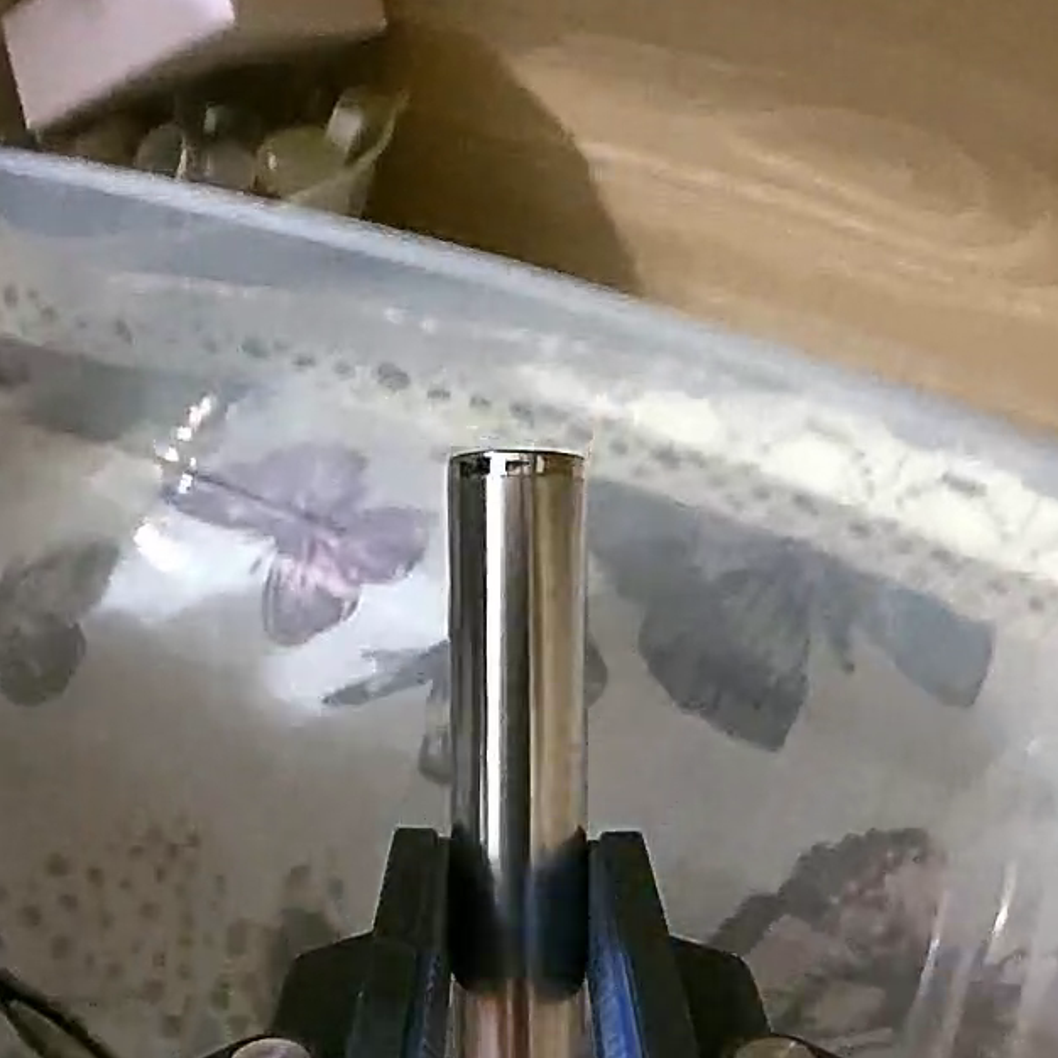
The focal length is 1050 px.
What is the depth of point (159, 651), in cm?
19.1
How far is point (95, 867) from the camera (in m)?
0.163
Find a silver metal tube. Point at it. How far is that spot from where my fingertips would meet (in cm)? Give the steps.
Where the fingertips would meet: at (516, 901), depth ≈ 12.9 cm
Silver metal tube: at (519, 572), depth ≈ 11.2 cm
Ahead = object depth - fingertip depth = 11.2 - 12.9 = -1.7 cm
Right of the fingertips ≈ 0.0 cm
Down from the fingertips ≈ -4.1 cm
Total distance = √(ahead² + right² + down²) = √((-1.7)² + 0.0² + (-4.1)²) = 4.4 cm
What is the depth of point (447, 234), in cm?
29.7
